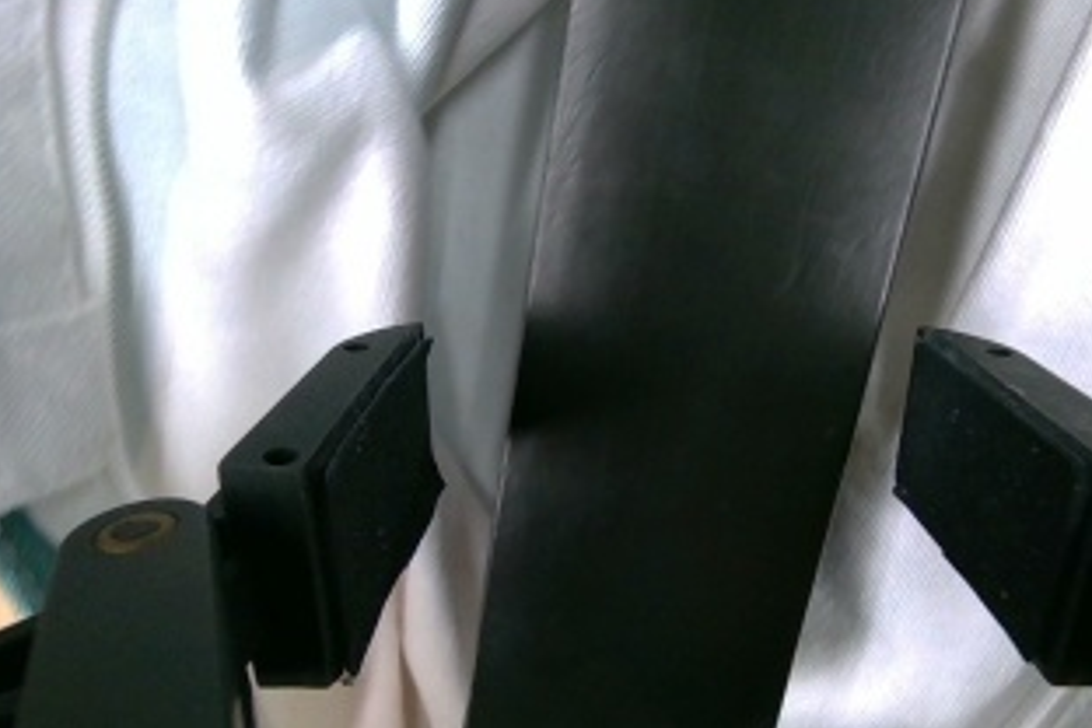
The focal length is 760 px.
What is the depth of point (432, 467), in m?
0.106
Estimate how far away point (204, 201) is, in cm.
12.1
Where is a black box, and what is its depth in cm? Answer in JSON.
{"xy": [719, 222], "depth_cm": 10.2}
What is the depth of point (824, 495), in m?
0.108
